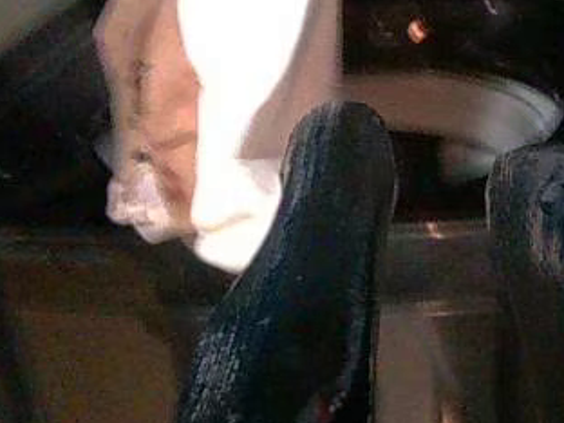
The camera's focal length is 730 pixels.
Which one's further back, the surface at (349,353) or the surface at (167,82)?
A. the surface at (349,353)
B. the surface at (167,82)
B.
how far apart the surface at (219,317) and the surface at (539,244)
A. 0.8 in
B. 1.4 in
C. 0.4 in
B.
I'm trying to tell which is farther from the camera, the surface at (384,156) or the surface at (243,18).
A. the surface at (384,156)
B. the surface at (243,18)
B.
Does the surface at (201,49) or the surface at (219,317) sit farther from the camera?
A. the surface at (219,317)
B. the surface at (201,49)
B.
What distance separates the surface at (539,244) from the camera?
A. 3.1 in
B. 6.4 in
A.
